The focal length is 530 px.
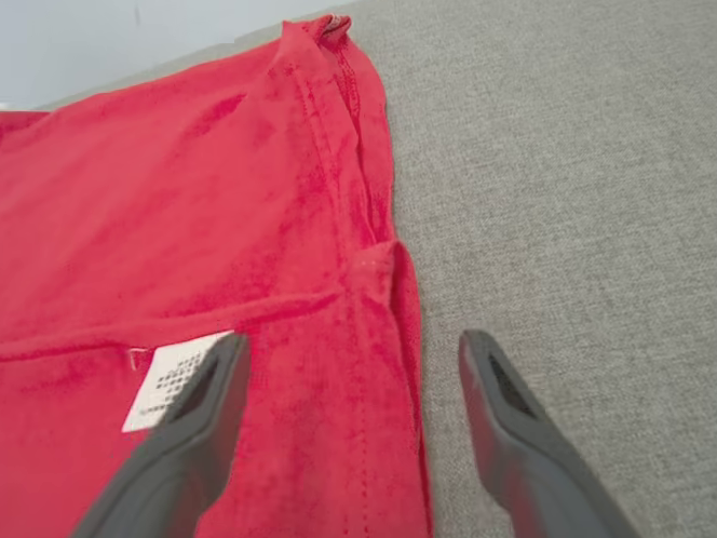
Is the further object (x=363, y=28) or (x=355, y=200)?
(x=363, y=28)

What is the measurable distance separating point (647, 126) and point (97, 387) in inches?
8.00

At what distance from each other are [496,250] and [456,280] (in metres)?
0.016

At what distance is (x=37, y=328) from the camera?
0.187 m

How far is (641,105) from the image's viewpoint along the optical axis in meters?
0.193

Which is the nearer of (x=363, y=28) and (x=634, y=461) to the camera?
(x=634, y=461)

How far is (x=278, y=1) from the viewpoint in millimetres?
515

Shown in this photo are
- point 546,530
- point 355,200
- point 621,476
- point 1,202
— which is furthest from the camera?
point 1,202

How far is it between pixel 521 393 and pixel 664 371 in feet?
0.212

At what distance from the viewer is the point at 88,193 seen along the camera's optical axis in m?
0.239

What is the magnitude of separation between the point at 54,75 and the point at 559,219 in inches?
22.54

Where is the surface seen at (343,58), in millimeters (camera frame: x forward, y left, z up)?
(249, 7, 97)

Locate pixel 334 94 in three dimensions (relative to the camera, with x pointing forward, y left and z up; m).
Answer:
(0.218, 0.010, 0.071)

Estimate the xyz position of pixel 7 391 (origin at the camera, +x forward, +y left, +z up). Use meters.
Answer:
(0.171, 0.115, -0.040)

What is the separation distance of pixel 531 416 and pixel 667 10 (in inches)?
9.23

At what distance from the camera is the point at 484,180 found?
18.6 cm

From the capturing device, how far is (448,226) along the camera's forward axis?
0.176m

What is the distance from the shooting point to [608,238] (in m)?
0.158

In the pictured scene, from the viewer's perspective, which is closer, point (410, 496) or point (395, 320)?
point (410, 496)

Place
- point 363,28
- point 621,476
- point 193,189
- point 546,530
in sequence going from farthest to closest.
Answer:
point 363,28
point 193,189
point 621,476
point 546,530

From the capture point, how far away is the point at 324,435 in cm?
13.7

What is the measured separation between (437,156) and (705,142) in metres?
0.090

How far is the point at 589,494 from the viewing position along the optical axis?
0.067 meters
